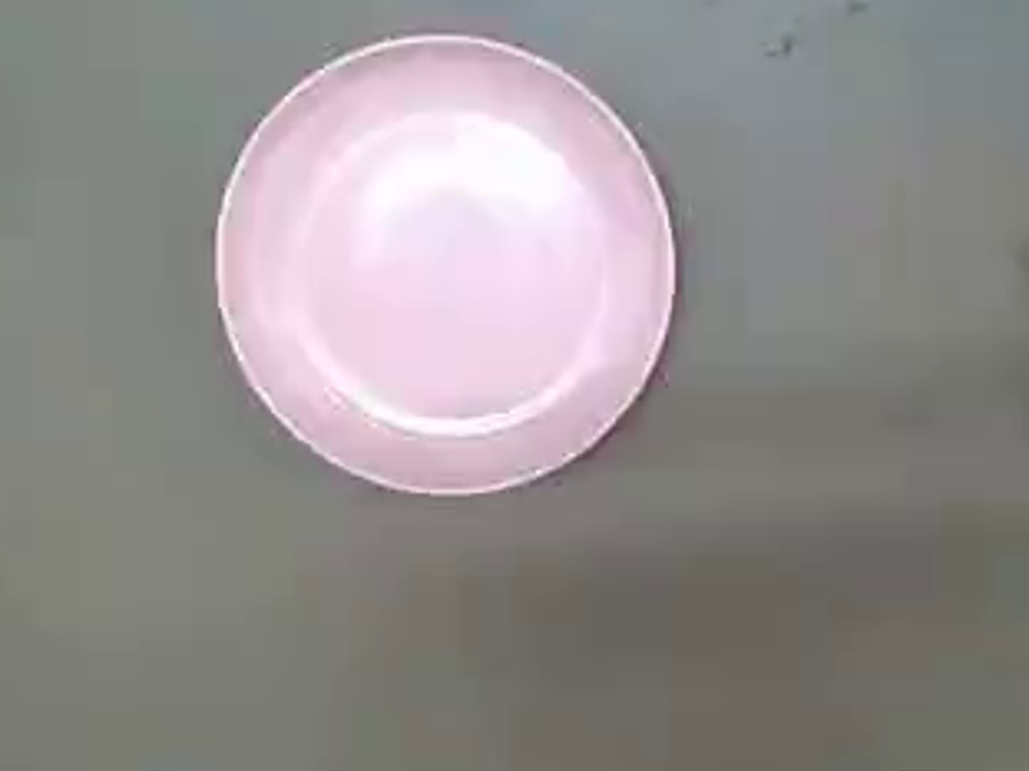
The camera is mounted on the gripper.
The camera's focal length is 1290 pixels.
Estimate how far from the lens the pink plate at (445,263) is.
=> Maybe 22.5 inches.
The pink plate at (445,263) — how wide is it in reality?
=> Around 7.8 inches across.
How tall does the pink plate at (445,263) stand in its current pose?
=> It's 0.7 inches tall.
